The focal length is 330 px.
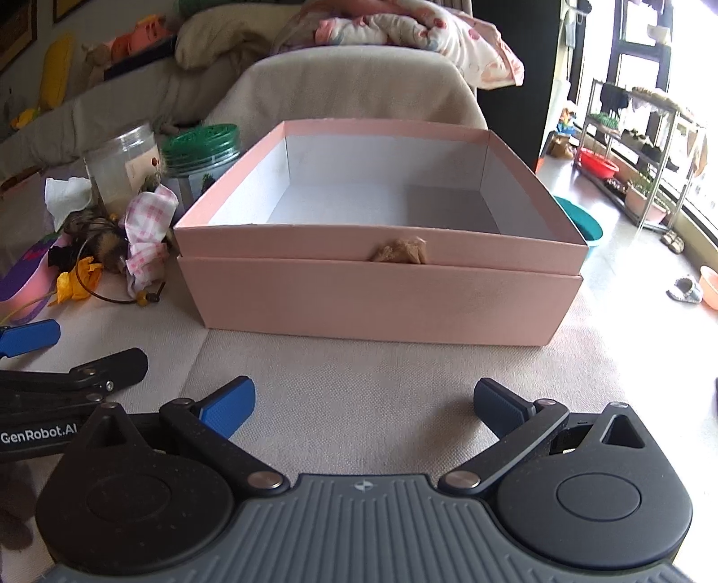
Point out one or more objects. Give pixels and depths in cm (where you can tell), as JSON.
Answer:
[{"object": "open pink box", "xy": [382, 287], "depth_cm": 14.9}, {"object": "shelf rack", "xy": [637, 148]}]

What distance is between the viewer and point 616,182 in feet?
5.710

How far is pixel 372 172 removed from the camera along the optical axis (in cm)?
30.5

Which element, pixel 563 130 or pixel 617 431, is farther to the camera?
pixel 563 130

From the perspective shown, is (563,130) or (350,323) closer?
(350,323)

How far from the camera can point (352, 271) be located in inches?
5.65

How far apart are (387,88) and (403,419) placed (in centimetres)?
33.2

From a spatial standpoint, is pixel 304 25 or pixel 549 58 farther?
pixel 549 58

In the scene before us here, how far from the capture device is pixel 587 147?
218.2cm

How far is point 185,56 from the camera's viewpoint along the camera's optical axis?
2.271 ft

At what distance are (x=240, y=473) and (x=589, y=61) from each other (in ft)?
12.476

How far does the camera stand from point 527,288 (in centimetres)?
14.2

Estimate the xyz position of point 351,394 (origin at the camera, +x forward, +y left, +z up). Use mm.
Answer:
(153, 5, -44)

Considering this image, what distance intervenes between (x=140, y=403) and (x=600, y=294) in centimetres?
132.3

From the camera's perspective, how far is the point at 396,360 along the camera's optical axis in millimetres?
167

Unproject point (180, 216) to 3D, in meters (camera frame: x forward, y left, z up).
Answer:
(0.220, 0.137, 0.064)

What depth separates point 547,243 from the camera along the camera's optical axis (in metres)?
0.127

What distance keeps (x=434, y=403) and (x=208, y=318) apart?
12.8 centimetres
